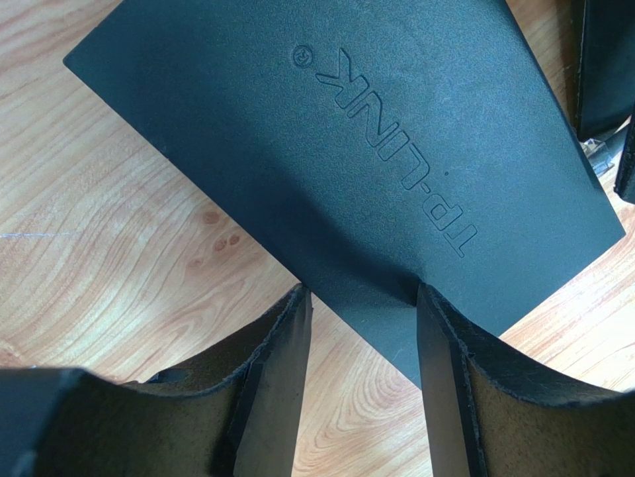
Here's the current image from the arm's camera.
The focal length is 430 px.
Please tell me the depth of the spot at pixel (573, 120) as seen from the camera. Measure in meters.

about 0.156 meters

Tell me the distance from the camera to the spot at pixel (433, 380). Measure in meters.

about 0.104 meters

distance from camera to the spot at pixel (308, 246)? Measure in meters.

about 0.137 meters

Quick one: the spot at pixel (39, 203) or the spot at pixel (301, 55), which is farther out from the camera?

the spot at pixel (39, 203)

